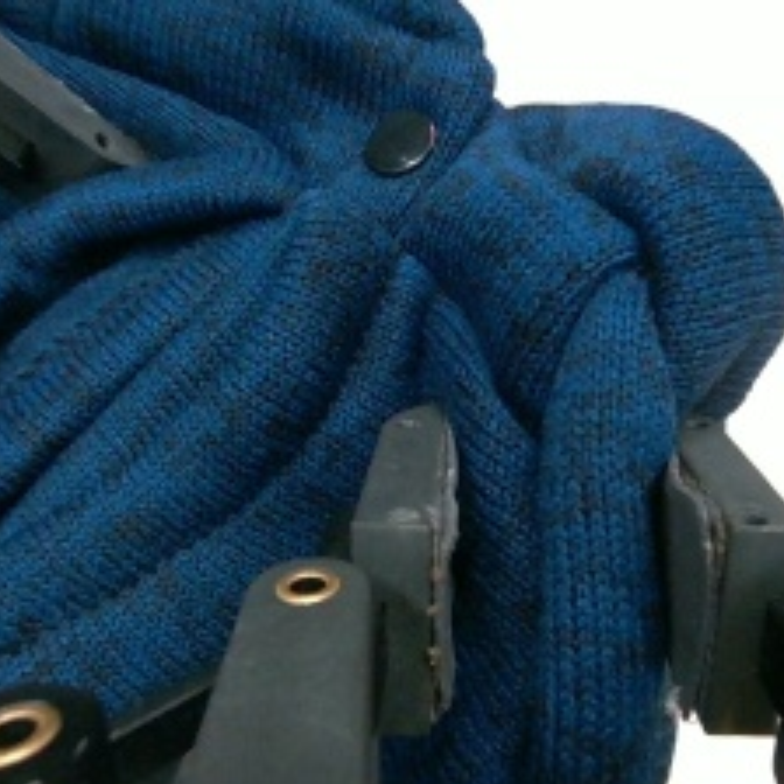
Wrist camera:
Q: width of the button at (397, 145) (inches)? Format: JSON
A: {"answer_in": 0.5}
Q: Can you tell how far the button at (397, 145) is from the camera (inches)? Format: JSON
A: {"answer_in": 4.3}
